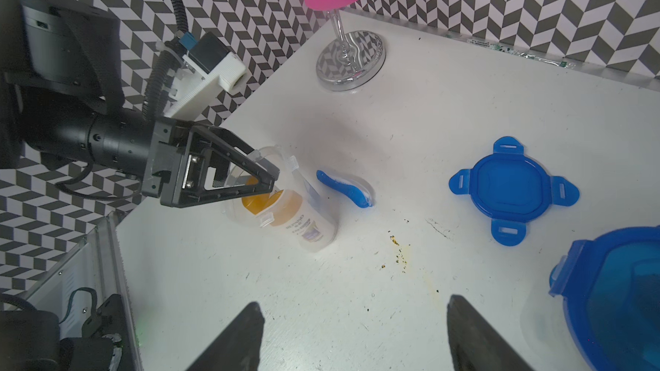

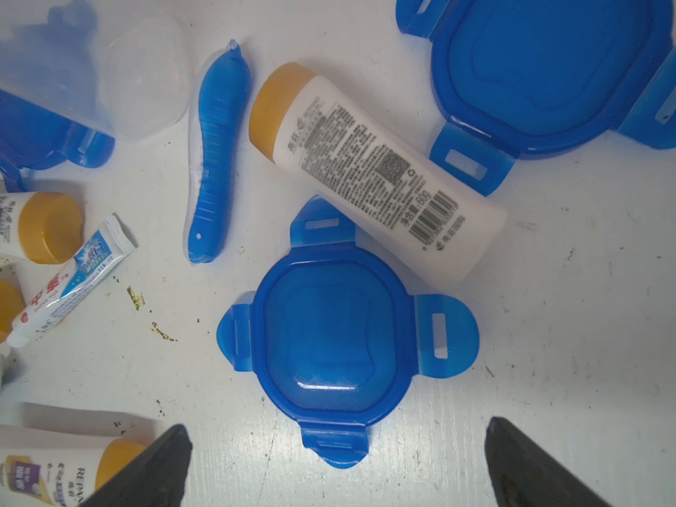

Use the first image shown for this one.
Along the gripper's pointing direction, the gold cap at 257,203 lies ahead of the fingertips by 6 inches.
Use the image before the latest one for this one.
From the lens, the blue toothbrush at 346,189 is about 14 inches away.
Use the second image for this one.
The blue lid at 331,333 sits 2 inches from the gripper's fingertips.
